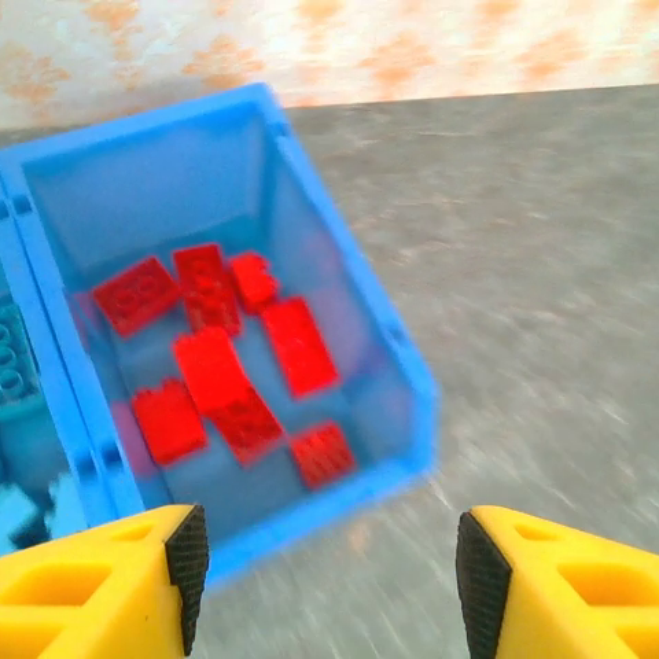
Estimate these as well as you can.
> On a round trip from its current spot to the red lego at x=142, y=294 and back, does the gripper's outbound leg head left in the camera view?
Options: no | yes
yes
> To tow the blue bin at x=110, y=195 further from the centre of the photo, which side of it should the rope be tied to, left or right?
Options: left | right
left
